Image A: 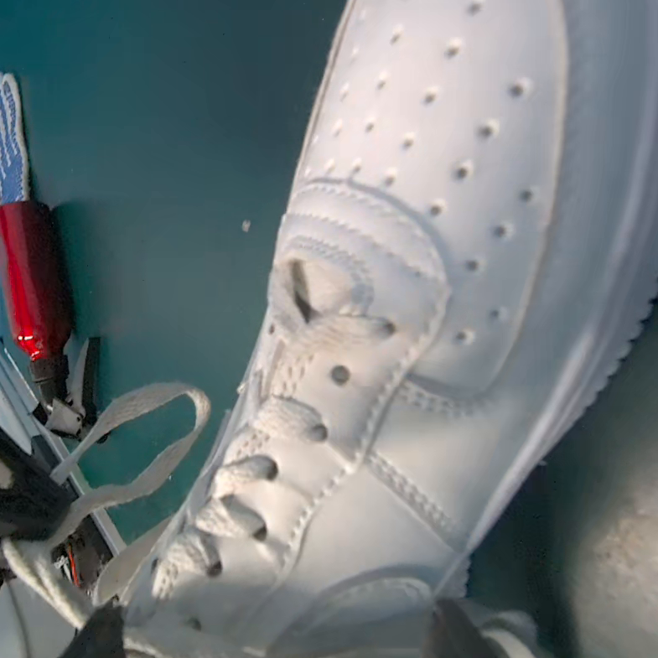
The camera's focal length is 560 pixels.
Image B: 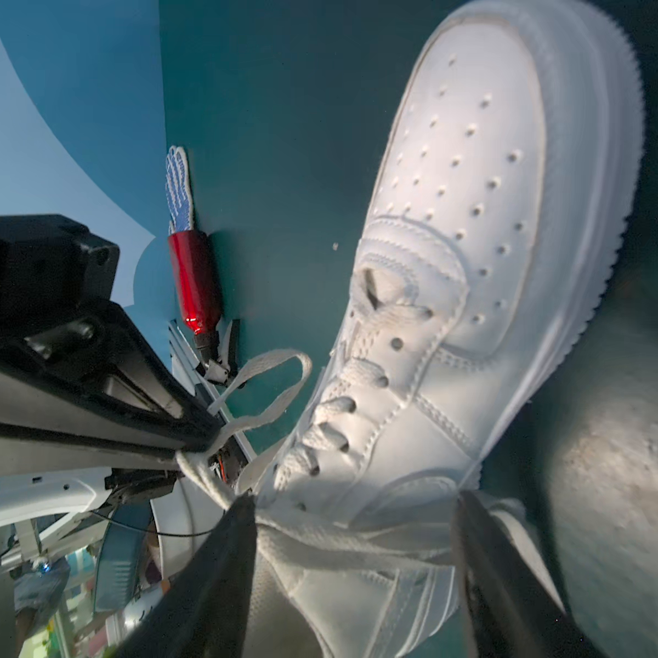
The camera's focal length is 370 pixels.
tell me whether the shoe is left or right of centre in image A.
right
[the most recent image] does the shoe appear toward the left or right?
right
